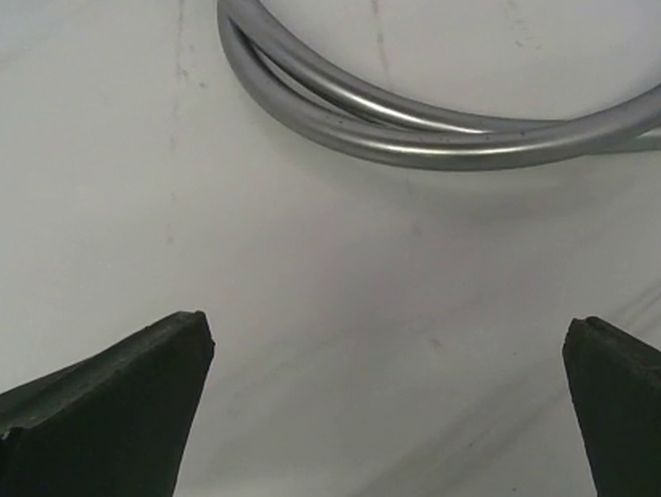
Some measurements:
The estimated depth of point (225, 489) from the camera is 0.192 m.
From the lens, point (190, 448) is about 0.199 m away.
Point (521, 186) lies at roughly 0.241 m from the camera.
